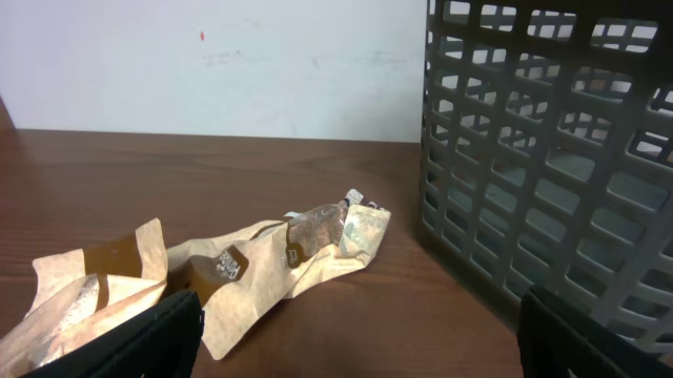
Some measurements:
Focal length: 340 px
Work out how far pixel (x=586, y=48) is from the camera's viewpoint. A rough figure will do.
17 cm
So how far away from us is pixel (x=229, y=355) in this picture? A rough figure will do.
26 cm
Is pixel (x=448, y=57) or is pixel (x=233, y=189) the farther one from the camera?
Pixel (x=233, y=189)
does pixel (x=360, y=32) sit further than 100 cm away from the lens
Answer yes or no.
No
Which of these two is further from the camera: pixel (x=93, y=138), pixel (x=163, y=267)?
Pixel (x=93, y=138)
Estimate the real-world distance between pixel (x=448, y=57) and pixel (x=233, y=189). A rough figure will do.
32 cm
